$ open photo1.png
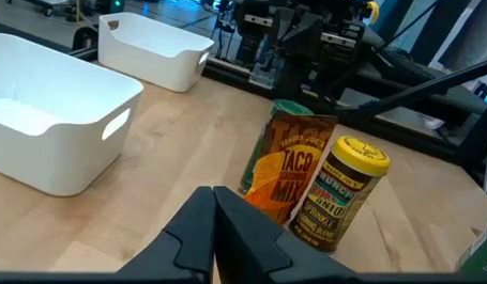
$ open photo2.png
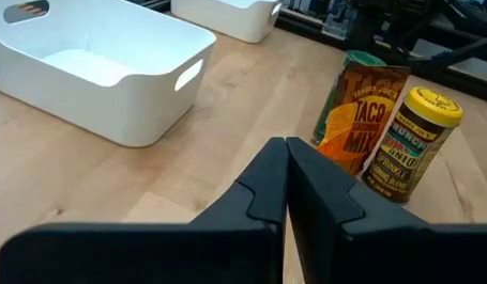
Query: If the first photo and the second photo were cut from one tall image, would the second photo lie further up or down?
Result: down
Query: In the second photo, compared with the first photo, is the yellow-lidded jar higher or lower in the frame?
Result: higher
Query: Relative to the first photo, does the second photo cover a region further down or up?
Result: down
